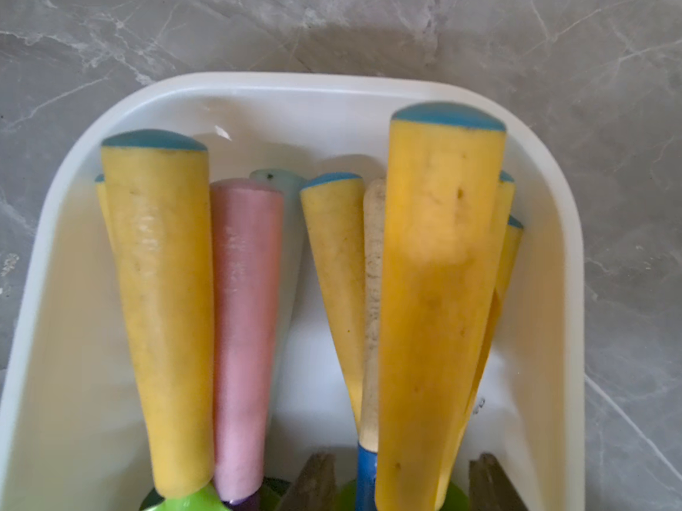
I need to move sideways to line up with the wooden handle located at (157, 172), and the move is 62 mm left.
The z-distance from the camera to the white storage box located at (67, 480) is 131 mm.
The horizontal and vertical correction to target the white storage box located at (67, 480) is 108 mm left and 35 mm down.
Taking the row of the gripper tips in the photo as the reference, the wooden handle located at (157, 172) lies above it.
